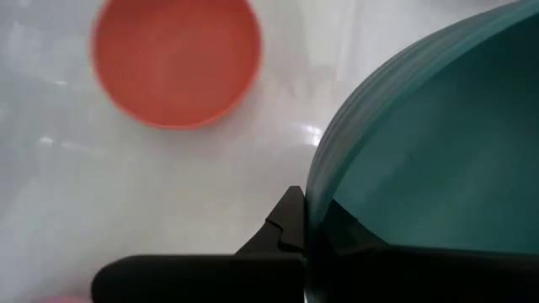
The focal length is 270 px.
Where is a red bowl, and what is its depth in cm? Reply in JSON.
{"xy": [175, 62], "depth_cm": 29.5}
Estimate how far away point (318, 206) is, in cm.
7.6
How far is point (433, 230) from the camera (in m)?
0.135
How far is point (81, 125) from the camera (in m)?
0.290
